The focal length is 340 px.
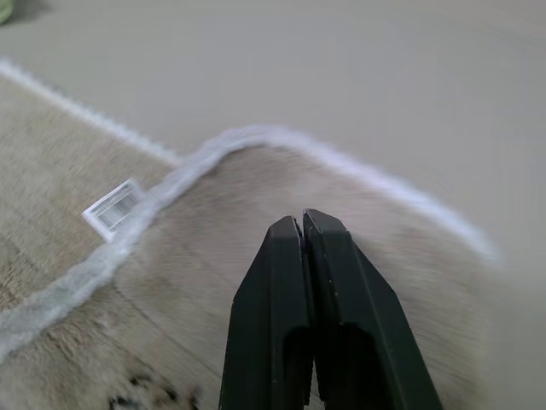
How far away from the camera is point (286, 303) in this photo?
61mm

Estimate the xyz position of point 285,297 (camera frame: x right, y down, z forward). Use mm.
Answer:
(3, 17, 62)

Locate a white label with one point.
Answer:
[115,207]

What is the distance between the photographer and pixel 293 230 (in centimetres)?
8.3

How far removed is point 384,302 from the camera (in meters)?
0.06

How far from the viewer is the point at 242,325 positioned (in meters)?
0.06

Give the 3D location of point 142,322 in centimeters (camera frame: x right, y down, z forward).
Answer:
(-4.6, 4.3, 12.2)

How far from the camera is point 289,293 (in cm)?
6.3

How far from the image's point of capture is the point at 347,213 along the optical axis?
143 millimetres

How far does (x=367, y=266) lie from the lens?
7.1 cm

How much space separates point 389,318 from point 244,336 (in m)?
0.03

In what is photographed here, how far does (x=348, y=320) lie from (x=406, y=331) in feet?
0.04

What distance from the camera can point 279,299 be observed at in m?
0.06
